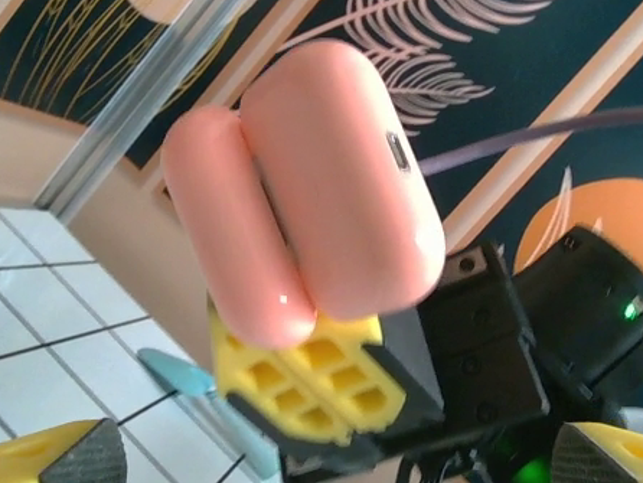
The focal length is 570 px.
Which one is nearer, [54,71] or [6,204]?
[54,71]

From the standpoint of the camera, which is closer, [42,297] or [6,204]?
[42,297]

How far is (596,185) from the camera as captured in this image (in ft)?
2.190

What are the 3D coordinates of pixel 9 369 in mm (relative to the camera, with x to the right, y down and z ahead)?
(-254, 104, 464)

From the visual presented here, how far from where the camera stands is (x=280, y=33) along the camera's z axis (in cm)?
74.3

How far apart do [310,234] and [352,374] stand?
51mm

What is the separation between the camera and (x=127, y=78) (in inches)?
29.34

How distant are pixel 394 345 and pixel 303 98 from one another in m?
0.067

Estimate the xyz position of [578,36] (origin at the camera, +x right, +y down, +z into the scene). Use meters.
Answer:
(0.305, -0.242, 0.665)

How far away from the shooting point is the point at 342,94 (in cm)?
11.2

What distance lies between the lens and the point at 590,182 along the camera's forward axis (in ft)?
2.194

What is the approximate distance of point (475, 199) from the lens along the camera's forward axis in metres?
0.695

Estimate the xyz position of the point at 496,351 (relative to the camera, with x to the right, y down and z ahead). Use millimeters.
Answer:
(54, 34, 176)

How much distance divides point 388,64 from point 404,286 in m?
0.648

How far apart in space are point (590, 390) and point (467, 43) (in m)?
0.541

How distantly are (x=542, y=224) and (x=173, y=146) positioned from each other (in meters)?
0.631

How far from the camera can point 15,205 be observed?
2.374 feet

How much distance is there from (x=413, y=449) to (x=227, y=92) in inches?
25.84

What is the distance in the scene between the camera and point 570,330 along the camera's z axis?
24.1 cm

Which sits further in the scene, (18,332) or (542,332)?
(18,332)

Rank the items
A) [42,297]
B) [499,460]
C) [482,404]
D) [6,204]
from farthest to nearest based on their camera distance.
[6,204]
[42,297]
[499,460]
[482,404]

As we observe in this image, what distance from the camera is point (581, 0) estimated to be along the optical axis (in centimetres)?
66.4

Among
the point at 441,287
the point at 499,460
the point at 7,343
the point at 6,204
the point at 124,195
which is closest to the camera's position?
the point at 441,287
